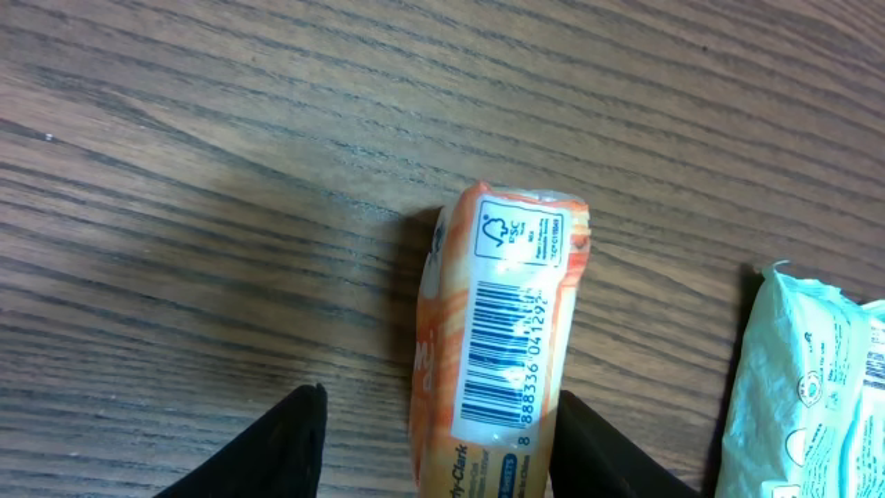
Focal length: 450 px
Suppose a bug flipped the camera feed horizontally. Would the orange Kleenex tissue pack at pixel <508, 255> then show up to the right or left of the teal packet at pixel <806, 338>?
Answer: right
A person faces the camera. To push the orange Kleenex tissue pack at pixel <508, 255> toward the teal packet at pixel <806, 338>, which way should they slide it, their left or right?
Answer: left
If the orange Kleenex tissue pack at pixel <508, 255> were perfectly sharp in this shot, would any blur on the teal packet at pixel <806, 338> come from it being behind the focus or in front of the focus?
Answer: behind the focus
